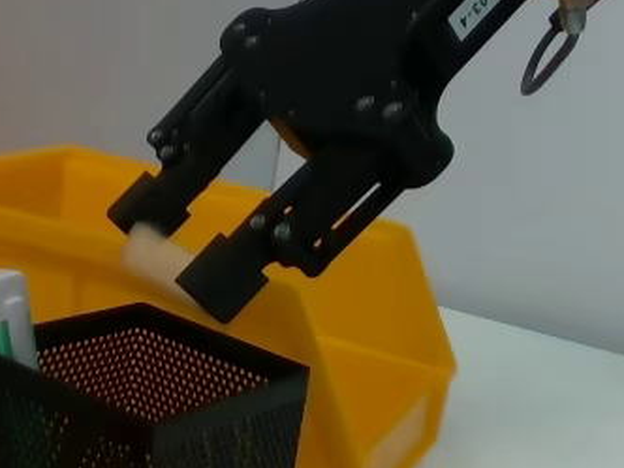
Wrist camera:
The extra depth of the spot at pixel (x=500, y=254) over the spot at pixel (x=19, y=318) is 53.1 cm.
Comparing how far the spot at pixel (x=243, y=384) and the spot at pixel (x=512, y=215) are from the camera, the farther is the spot at pixel (x=512, y=215).
From the viewpoint of this photo, the spot at pixel (x=205, y=390) is 36.5 cm away.
A straight line from the spot at pixel (x=512, y=215) to the spot at pixel (x=205, y=390) would be 51.5 cm long.
The depth of the spot at pixel (x=109, y=388) is 37.4 cm.
The distance from the spot at pixel (x=109, y=388) to the spot at pixel (x=19, y=318) is 6.3 cm.
